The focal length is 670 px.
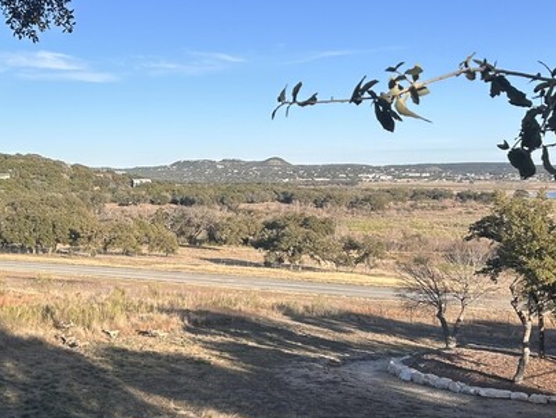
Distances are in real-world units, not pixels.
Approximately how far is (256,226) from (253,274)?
24.8 meters

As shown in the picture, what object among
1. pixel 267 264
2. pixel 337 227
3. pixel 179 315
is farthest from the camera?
pixel 337 227

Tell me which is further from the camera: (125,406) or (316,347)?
(316,347)

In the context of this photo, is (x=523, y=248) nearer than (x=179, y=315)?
Yes

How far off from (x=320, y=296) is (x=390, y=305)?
13.3 ft

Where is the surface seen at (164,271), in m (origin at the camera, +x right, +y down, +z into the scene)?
(-8.07, 4.43, 47.42)

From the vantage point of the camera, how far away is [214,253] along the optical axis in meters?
63.9

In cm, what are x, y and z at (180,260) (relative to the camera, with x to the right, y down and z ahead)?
(-830, 439, 5705)

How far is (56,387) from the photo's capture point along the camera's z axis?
1658cm

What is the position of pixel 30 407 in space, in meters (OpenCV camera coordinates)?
(-5.38, 4.32, 14.60)

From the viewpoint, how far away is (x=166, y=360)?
2088 cm

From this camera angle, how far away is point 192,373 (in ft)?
63.0

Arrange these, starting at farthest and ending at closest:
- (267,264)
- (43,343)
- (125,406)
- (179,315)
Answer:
(267,264) → (179,315) → (43,343) → (125,406)

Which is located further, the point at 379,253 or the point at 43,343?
the point at 379,253

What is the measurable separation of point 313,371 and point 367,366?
2.13m

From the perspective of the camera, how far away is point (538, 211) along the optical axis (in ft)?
58.2

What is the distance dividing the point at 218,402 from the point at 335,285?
27.3 metres

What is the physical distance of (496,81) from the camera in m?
1.80

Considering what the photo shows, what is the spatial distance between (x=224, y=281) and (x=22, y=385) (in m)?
26.5

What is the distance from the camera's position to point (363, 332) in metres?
28.6

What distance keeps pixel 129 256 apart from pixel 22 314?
35.1 m

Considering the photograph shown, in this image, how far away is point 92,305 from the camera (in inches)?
1109

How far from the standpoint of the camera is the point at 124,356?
69.2ft
